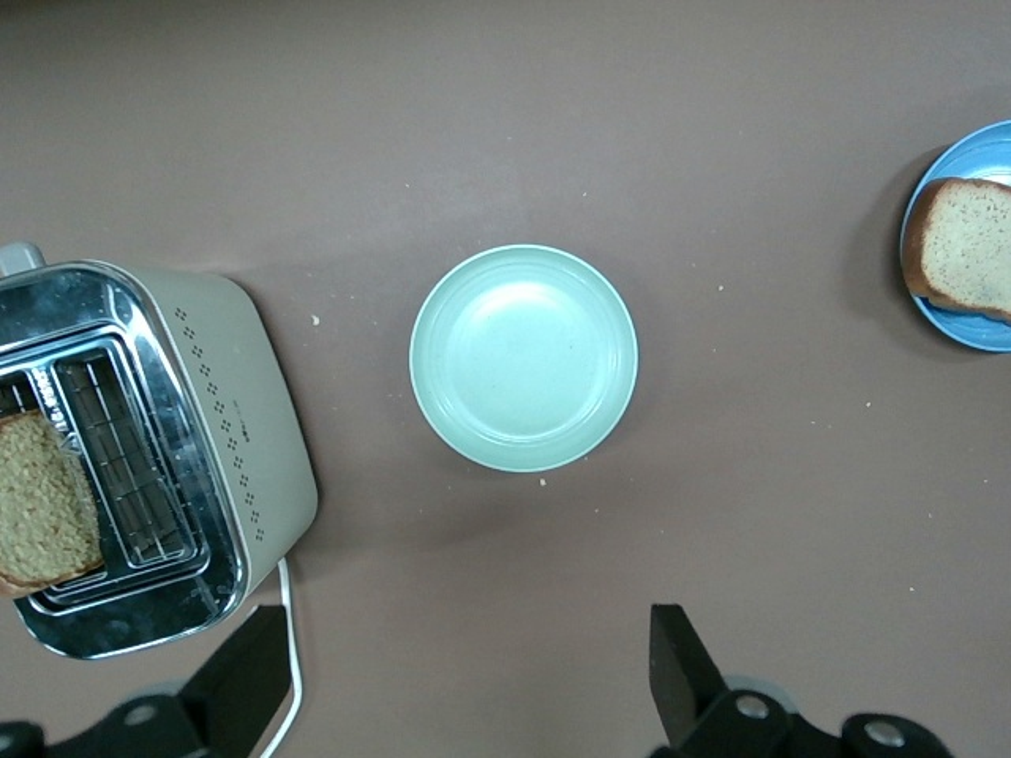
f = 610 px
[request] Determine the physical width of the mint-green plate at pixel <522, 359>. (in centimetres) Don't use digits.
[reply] twenty centimetres
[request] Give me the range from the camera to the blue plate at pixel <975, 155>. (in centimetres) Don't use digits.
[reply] fifty-three centimetres
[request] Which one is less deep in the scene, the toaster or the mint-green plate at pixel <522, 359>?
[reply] the toaster
